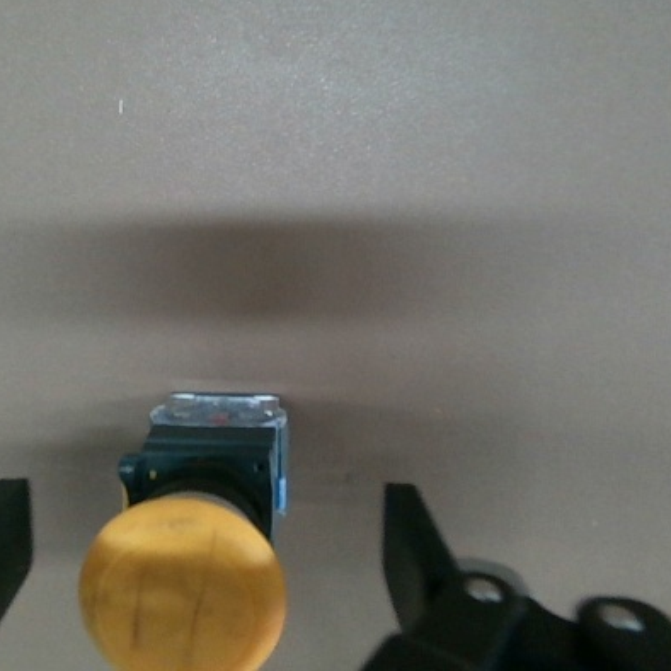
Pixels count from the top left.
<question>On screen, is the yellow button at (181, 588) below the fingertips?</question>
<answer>yes</answer>
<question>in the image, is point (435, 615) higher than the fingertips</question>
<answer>no</answer>
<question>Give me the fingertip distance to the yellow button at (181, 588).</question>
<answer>roughly 4.5 centimetres</answer>
